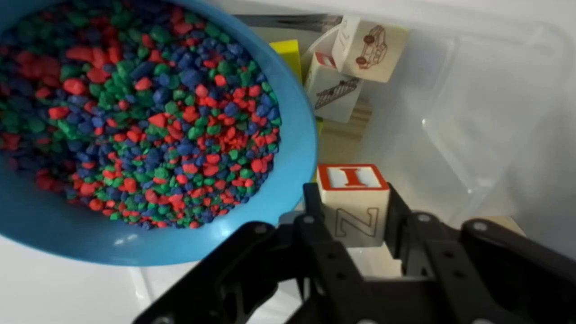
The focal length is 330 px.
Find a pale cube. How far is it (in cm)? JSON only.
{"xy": [355, 221], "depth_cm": 14.8}
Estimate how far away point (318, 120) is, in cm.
21.5
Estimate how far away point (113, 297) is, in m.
0.38
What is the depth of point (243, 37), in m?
0.13
